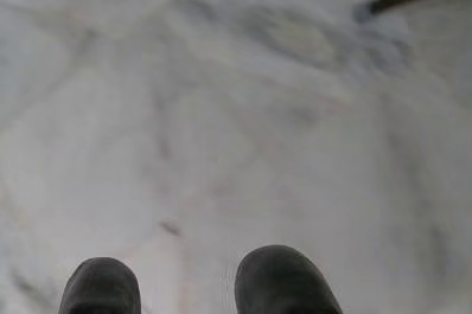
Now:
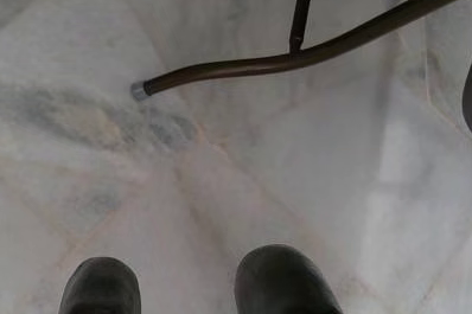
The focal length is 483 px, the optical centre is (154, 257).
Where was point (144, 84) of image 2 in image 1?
[369, 5]
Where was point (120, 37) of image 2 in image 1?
out of view
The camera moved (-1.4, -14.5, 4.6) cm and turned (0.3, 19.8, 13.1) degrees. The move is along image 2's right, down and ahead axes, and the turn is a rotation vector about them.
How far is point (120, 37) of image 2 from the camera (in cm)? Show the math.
Match in image 1: out of view, so can't triangulate
Estimated depth ≈ 73.3 cm
